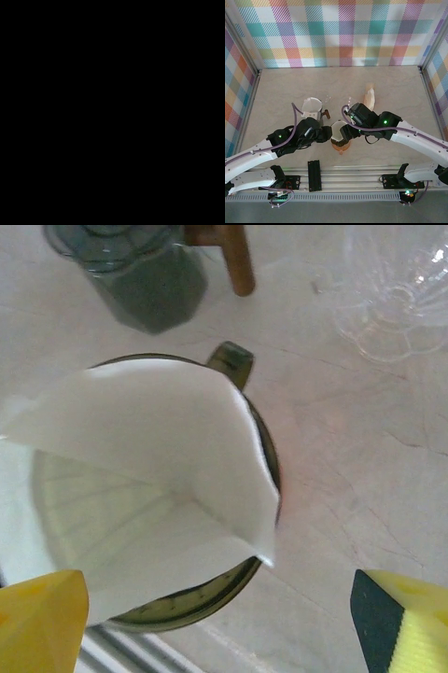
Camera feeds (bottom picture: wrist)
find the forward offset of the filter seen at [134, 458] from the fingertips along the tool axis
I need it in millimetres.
around 81 millimetres
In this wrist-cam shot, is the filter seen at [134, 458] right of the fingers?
no
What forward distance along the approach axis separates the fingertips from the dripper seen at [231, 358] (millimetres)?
around 85 millimetres
